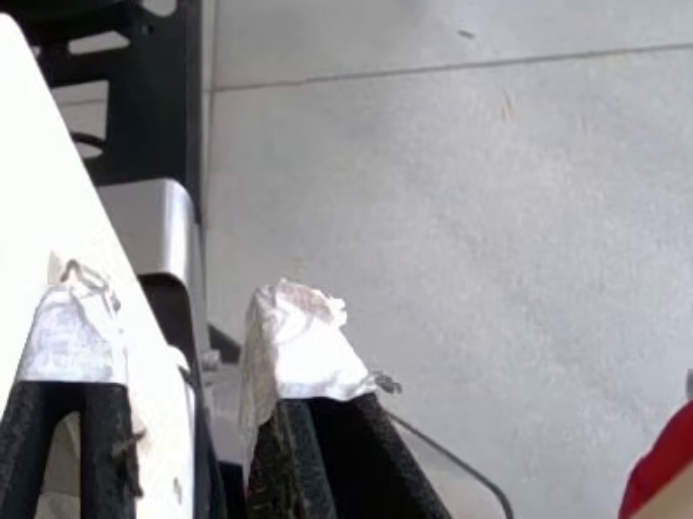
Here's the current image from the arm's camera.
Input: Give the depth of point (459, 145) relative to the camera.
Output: ~1.177 meters
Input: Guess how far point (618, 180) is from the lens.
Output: ~1.137 meters
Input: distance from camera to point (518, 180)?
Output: ~1.147 meters
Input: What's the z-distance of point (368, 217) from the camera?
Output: ~1.137 meters
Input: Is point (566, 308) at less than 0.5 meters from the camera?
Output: No
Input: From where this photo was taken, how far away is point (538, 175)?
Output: ~1.150 meters
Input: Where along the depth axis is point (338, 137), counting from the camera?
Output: ~1.198 meters
